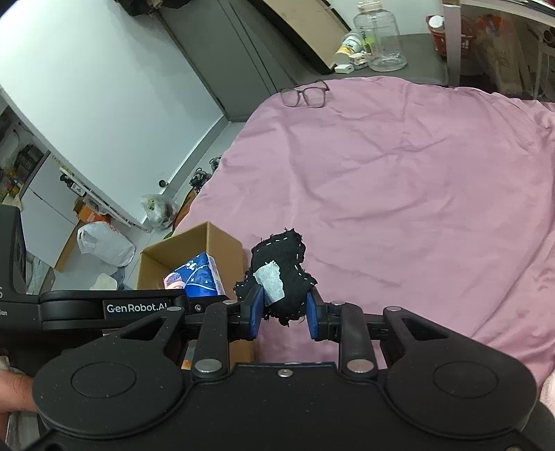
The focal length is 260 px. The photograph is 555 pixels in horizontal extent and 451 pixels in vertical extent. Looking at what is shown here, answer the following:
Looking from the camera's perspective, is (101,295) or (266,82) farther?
(266,82)

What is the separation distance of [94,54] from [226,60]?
767 millimetres

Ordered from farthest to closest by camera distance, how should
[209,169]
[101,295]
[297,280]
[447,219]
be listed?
[209,169], [447,219], [297,280], [101,295]

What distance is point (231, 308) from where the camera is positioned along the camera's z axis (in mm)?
99

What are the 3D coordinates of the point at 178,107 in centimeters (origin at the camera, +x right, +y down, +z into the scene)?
(-65.6, -75.2, 137.1)

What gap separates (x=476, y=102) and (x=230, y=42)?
4.096ft

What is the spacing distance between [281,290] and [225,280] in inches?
8.06

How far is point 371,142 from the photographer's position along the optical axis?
0.427 m

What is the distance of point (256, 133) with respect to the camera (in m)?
0.577

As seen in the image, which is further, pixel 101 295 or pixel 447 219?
pixel 447 219

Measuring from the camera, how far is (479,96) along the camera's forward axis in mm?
357

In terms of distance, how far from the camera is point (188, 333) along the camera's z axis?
0.086 meters

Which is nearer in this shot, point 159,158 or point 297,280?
point 297,280

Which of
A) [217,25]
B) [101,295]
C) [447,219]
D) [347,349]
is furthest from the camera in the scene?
[217,25]

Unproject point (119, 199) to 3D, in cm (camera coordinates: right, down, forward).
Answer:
(-90.9, -16.3, 121.1)

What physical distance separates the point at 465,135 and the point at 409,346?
0.439 m

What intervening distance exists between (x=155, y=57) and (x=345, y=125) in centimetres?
135.6

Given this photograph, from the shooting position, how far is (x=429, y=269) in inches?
10.85

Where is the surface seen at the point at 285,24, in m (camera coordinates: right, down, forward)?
(0.002, -0.611, 0.597)

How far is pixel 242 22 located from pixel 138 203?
1128mm

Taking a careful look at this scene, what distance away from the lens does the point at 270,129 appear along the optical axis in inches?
21.86

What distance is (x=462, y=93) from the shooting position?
392 millimetres

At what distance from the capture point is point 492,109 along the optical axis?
12.98 inches
